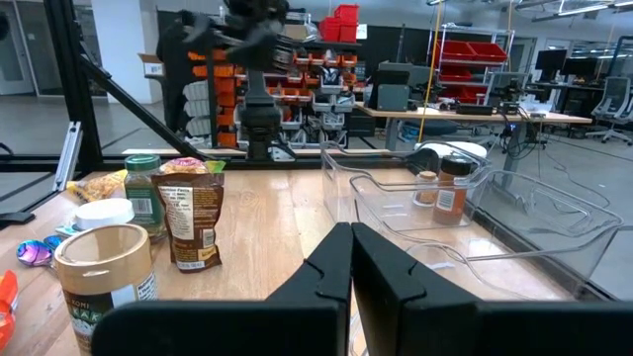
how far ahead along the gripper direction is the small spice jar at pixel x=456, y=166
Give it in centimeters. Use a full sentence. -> The along-axis distance from the fingertips to the small spice jar at pixel x=456, y=166 works out to 37.1 cm.
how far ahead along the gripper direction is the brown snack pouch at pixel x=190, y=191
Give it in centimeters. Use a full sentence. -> The along-axis distance from the fingertips to the brown snack pouch at pixel x=190, y=191 works out to 22.3 cm.
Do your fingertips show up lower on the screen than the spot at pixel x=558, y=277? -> No.
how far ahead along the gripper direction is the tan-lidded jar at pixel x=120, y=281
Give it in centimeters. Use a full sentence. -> The along-axis distance from the fingertips to the tan-lidded jar at pixel x=120, y=281 works out to 8.6 cm.
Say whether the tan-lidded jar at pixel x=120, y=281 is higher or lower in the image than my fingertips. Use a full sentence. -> The tan-lidded jar at pixel x=120, y=281 is lower in the image.
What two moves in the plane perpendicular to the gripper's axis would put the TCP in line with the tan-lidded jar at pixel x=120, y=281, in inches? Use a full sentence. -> Move the gripper 5.8 in to the left and 3.5 in down.
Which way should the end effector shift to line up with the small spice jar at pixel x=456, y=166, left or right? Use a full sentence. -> The side of the gripper that the small spice jar at pixel x=456, y=166 is on is the right.
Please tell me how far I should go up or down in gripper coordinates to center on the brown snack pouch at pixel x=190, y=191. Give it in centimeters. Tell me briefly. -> It's 7.8 cm down in the gripper's frame.
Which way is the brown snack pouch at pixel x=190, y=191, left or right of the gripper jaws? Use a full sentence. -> Relative to my fingers, the brown snack pouch at pixel x=190, y=191 is on my left.
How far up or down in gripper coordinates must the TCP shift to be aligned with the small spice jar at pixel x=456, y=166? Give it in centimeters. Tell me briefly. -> The gripper should go 9.8 cm down.
